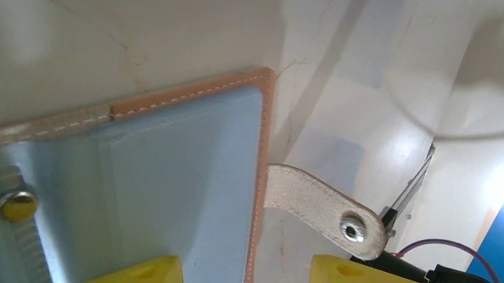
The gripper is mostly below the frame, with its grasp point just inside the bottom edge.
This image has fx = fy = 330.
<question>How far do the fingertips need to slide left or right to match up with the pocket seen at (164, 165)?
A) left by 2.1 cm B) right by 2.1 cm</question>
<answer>A</answer>
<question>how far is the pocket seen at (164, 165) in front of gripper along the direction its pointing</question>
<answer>0.5 cm</answer>
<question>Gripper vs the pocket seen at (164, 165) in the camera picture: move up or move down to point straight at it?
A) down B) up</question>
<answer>B</answer>
